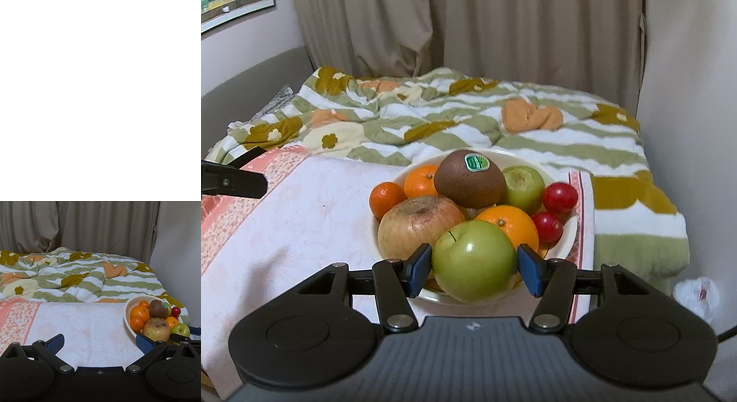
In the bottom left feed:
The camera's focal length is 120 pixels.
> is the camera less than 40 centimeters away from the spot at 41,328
Yep.
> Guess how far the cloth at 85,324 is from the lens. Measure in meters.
Approx. 0.30 meters.
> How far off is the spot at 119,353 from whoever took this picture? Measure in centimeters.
Approx. 25 centimeters.
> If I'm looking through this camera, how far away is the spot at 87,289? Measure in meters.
Approx. 0.64 meters.
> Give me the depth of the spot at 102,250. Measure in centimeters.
Approx. 132 centimeters.
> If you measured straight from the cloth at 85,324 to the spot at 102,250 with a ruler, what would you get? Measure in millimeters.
Approx. 1237 millimeters.
